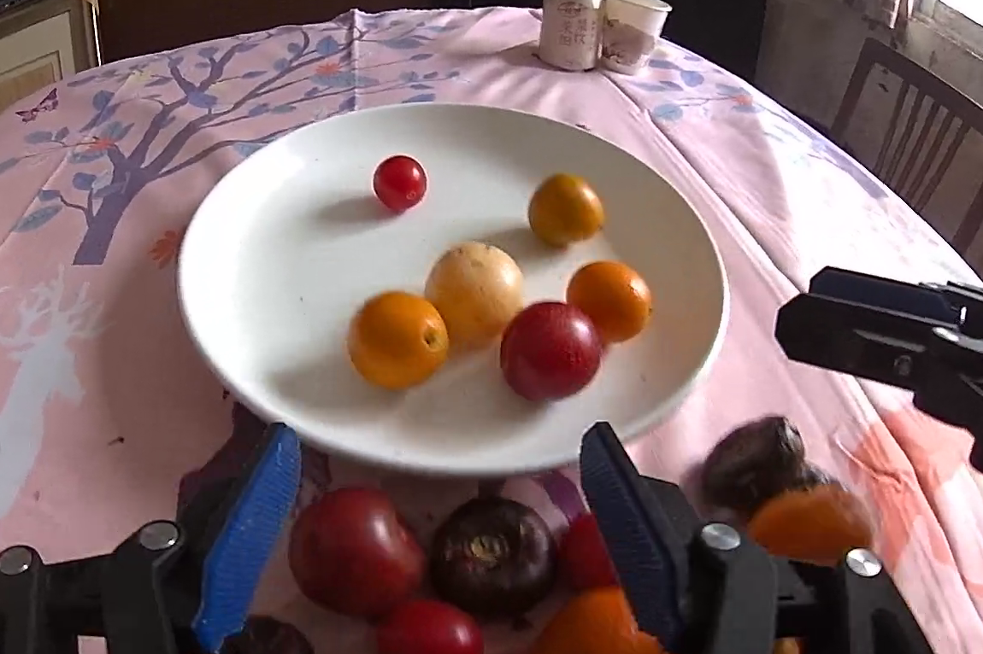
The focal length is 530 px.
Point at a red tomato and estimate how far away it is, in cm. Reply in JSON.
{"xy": [429, 643], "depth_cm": 12.3}
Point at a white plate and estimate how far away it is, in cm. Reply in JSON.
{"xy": [291, 242], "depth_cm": 26.5}
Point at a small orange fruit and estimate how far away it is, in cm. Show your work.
Position in the image: (396, 338)
Endpoints: (359, 373), (434, 307)
Size in the image = √((434 − 359)² + (373 − 307)²) = 100 px
Physical size ≈ 3.6 cm
Depth = focal length × physical size / size in the image = 530 × 3.6 / 100 = 19.1 cm
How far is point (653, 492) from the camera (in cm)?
8.7
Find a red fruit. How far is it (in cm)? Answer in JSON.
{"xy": [358, 562], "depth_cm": 13.1}
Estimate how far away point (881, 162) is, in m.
0.678
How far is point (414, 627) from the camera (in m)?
0.127
